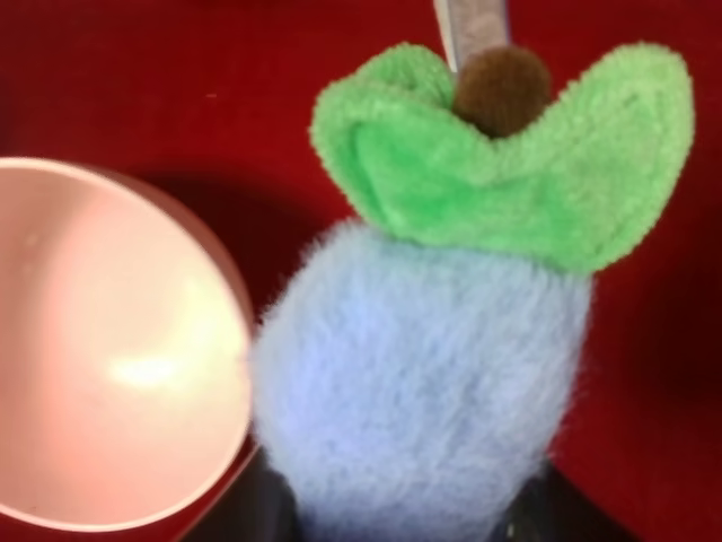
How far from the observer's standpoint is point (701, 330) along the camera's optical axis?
30.4cm

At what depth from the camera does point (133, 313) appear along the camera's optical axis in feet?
1.05

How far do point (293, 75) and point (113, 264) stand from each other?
0.392ft

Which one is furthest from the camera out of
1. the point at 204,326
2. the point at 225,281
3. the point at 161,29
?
the point at 204,326

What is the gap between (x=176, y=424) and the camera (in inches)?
12.46

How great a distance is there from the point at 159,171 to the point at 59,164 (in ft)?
0.23

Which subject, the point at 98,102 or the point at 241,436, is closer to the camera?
the point at 241,436

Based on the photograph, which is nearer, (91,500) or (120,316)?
(91,500)

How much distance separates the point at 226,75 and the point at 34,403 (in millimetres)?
171

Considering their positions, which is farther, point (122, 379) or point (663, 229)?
point (122, 379)

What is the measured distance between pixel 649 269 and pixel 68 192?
24.6 cm

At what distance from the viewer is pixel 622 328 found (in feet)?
1.01

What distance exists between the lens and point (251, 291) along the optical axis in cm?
31.7

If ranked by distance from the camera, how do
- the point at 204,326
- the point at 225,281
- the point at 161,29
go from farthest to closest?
the point at 204,326
the point at 161,29
the point at 225,281

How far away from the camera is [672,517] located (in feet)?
1.09

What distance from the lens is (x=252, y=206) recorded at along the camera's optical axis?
304 mm

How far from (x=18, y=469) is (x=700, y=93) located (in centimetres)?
32.1

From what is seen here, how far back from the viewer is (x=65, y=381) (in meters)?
0.32

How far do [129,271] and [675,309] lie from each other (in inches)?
9.69

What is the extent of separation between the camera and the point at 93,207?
0.29 m

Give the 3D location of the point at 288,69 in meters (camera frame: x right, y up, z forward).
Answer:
(-0.030, 0.086, 0.285)

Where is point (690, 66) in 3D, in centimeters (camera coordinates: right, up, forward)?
(13.1, 8.3, 27.2)

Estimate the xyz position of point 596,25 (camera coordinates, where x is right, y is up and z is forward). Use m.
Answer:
(0.093, 0.098, 0.270)
